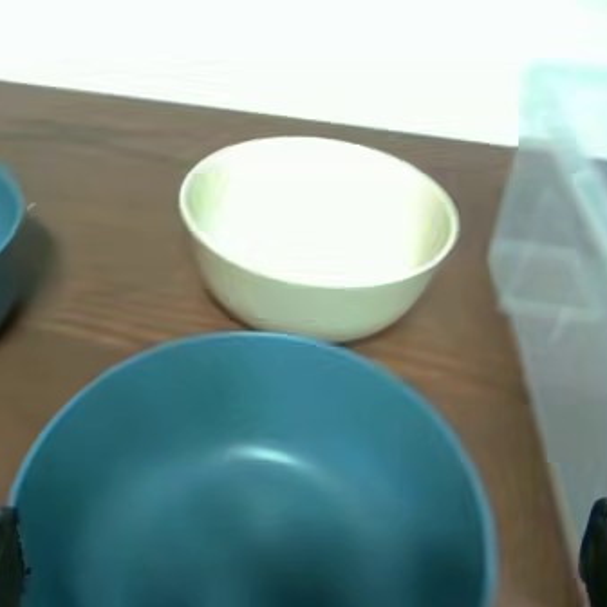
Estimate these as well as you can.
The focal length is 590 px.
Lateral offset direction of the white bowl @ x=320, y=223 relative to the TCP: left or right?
right

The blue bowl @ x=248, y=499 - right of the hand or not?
Nope.

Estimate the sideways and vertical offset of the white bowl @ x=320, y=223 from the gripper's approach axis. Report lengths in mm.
right: 22, down: 51

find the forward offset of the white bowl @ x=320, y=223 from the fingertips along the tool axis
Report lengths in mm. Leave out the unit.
354

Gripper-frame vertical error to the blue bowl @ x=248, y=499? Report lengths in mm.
down: 119

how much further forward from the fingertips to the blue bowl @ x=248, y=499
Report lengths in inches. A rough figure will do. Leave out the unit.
5

